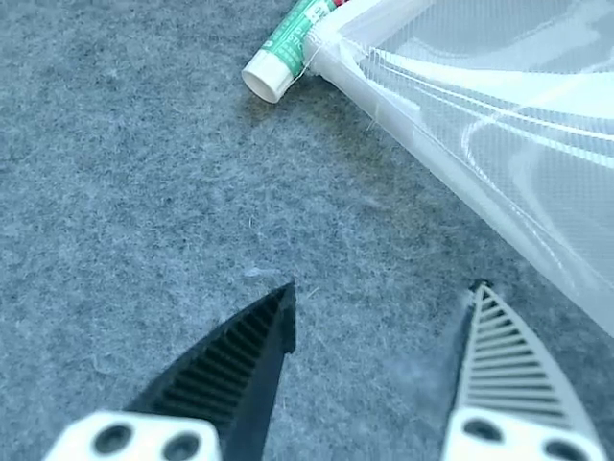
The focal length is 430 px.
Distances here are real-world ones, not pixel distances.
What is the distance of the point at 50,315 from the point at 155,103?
106 millimetres

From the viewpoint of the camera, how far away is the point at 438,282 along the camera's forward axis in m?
0.18

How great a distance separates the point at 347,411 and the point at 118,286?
10.7cm

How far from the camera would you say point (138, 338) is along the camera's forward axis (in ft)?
0.58

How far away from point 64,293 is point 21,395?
0.04m

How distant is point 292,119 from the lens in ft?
0.67

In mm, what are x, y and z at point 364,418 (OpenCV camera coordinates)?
(23, 74, 166)

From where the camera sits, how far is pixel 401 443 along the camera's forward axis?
16.3 cm

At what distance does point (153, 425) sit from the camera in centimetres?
8.2

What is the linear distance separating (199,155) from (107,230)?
5.2 centimetres

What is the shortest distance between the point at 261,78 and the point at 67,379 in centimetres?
14.9

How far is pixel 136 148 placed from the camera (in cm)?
20.3

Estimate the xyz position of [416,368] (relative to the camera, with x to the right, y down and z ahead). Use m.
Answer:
(0.044, 0.056, 0.170)

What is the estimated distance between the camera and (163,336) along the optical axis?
0.584 feet

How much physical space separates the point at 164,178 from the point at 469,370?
0.504ft

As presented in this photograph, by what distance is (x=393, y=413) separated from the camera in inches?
6.54

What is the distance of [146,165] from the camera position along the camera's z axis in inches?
7.89

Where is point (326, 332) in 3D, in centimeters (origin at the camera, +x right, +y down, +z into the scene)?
(0.9, 4.4, 17.5)
